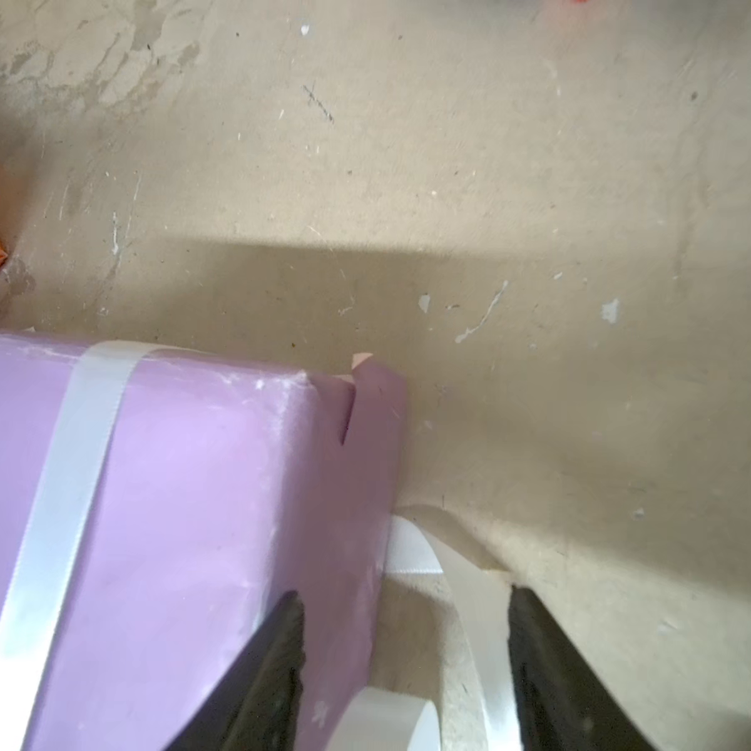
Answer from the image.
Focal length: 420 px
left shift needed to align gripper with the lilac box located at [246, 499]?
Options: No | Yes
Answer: Yes
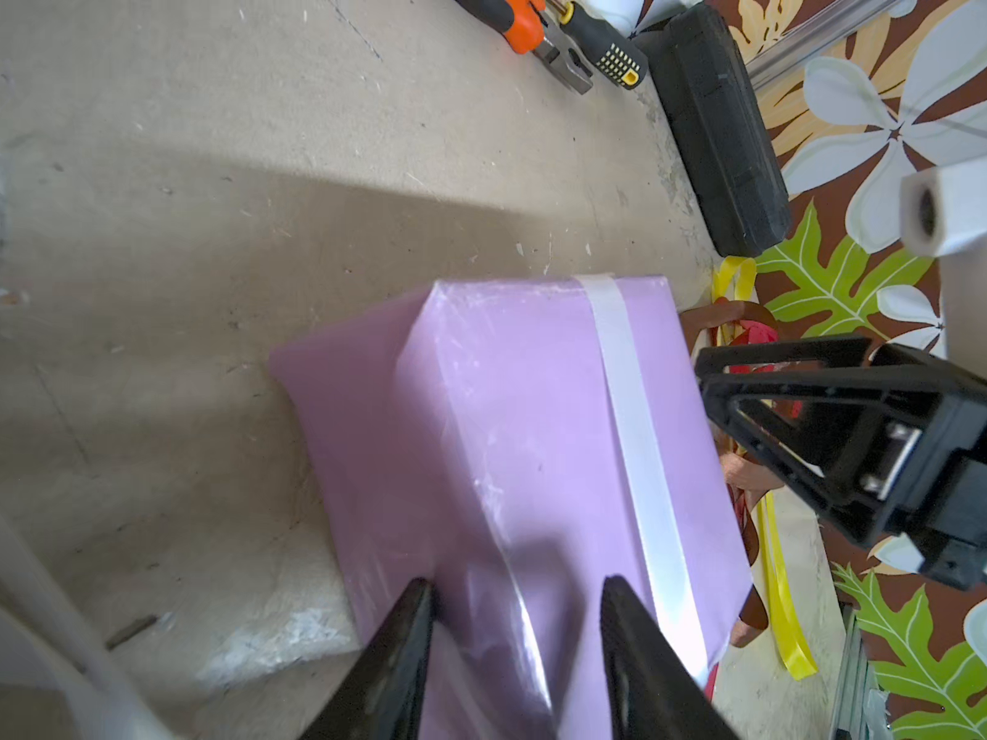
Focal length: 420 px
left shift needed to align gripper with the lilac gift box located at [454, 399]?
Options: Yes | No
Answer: Yes
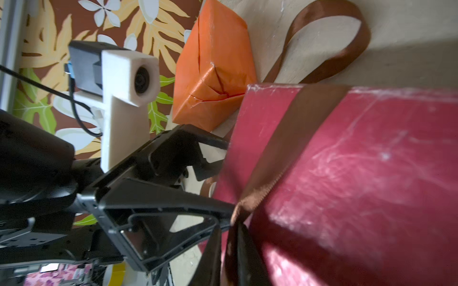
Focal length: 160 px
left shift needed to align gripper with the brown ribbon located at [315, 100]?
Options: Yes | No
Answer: No
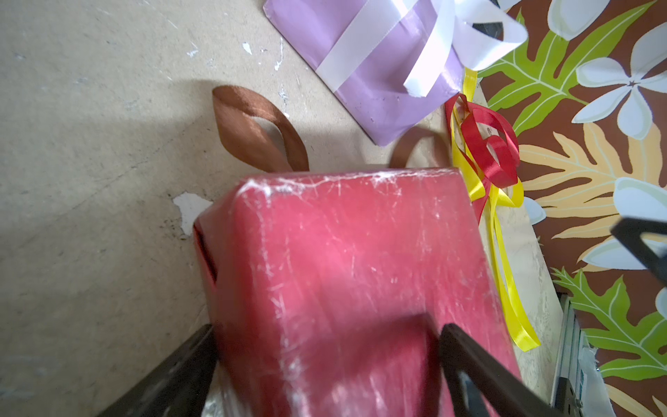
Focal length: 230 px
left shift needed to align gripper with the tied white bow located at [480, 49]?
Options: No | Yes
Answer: No
